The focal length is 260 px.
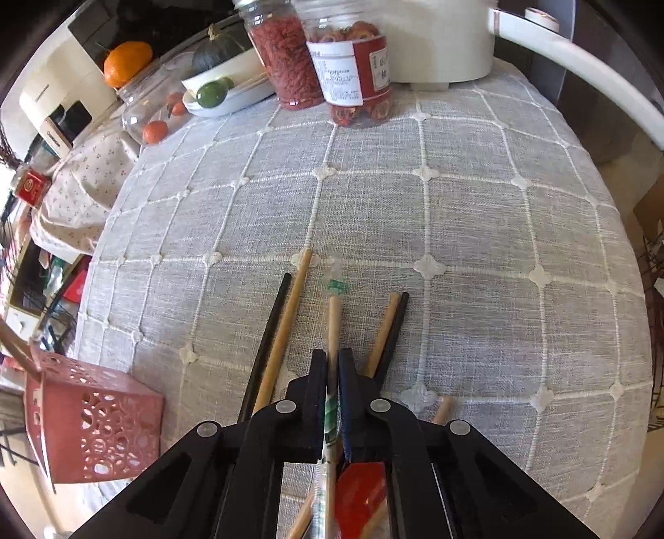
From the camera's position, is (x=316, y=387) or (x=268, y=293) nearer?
(x=316, y=387)

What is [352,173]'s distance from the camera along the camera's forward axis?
0.540 ft

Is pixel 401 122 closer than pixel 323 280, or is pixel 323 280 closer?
pixel 323 280

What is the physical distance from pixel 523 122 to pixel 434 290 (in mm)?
199

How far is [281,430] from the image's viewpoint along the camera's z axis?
0.069 m

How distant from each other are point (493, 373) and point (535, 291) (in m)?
0.054

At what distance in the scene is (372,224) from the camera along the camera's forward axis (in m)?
0.148

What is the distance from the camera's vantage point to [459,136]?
156 mm

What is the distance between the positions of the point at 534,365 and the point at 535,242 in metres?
0.074

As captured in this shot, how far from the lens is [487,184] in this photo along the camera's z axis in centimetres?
13.8

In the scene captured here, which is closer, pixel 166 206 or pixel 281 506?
pixel 281 506

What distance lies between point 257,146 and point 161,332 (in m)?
0.181

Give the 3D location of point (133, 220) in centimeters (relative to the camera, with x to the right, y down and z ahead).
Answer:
(-23.0, -8.2, 21.9)

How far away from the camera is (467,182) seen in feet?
0.467

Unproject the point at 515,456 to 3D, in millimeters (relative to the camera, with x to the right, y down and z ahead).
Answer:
(94, 86, 86)

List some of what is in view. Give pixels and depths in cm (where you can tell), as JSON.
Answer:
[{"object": "wrapped chopstick", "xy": [333, 331], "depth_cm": 12.5}, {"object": "grey checked tablecloth", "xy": [456, 227], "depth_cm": 13.5}, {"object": "pink basket", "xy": [95, 418]}, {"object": "black chopstick", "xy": [269, 331], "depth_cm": 13.9}, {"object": "wooden chopstick", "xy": [291, 315], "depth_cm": 13.9}, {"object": "red spoon", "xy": [361, 493], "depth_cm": 9.5}]

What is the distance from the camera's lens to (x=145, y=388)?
14.1 cm

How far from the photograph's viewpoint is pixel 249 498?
4.0 centimetres
